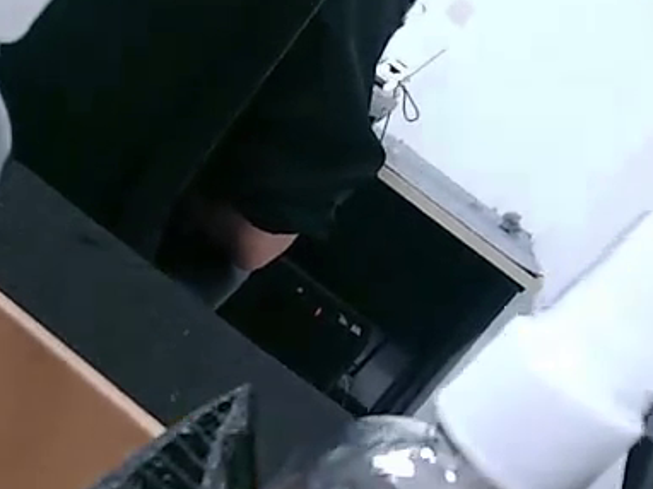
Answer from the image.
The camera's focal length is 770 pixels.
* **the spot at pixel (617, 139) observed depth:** 1430 mm
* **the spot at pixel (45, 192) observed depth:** 304 mm
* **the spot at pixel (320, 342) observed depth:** 1564 mm
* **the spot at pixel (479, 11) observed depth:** 1493 mm
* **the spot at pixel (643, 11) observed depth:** 1380 mm
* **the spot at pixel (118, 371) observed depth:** 241 mm
